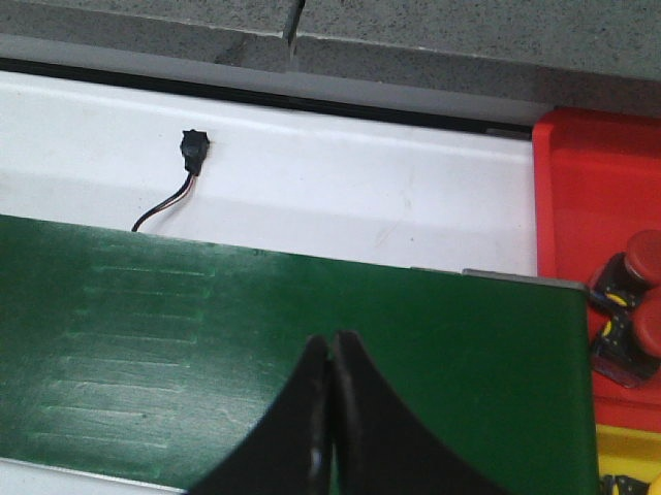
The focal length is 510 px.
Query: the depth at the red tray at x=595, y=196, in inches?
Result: Its depth is about 16.7 in.
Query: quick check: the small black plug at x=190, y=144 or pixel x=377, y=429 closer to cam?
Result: The nearer one is pixel x=377, y=429.
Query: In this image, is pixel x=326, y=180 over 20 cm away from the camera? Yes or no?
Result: Yes
